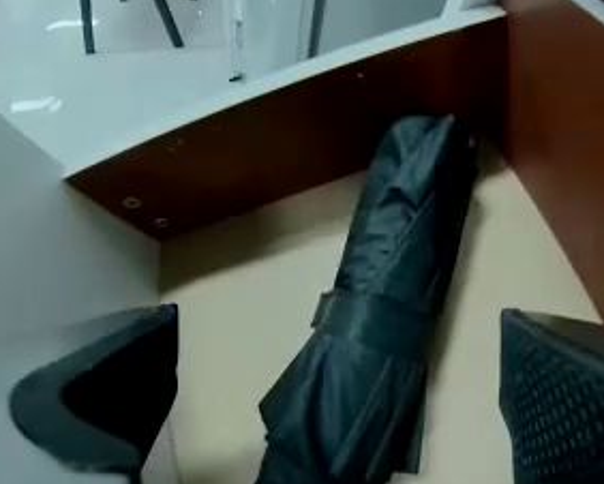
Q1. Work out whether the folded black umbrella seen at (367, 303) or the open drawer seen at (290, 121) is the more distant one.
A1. The open drawer

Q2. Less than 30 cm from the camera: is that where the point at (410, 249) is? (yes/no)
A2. Yes

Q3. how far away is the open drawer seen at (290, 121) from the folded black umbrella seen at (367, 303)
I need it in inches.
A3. 3.8 in

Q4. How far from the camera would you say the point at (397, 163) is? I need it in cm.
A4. 14.8 cm

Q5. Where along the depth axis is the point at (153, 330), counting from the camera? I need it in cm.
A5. 7.4 cm

